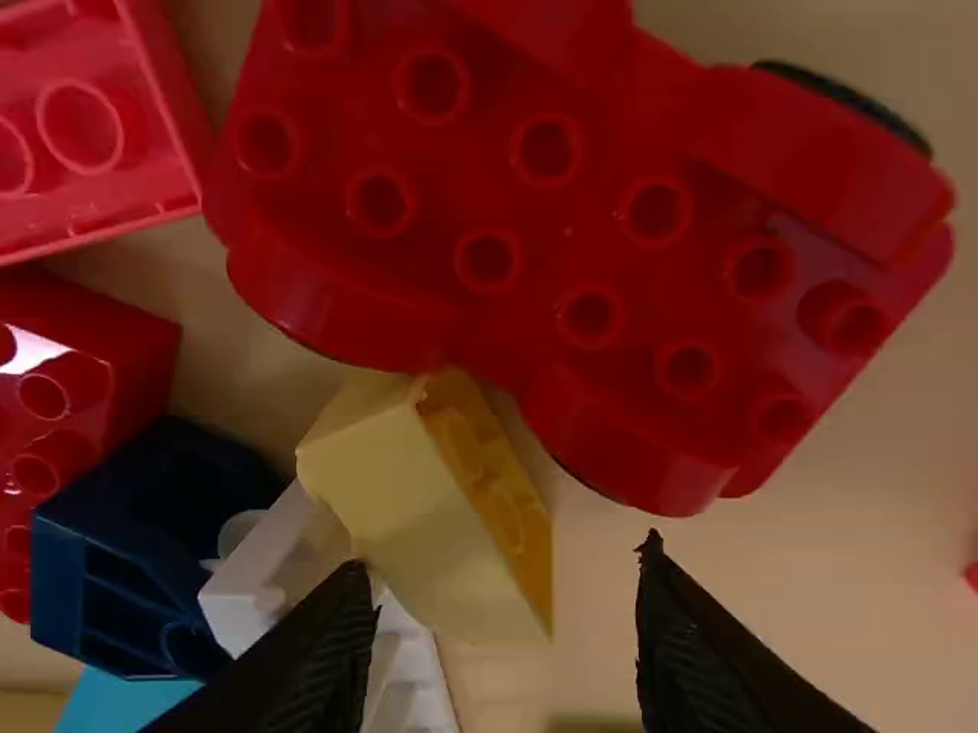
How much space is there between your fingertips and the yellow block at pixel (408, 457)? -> 2.8 centimeters
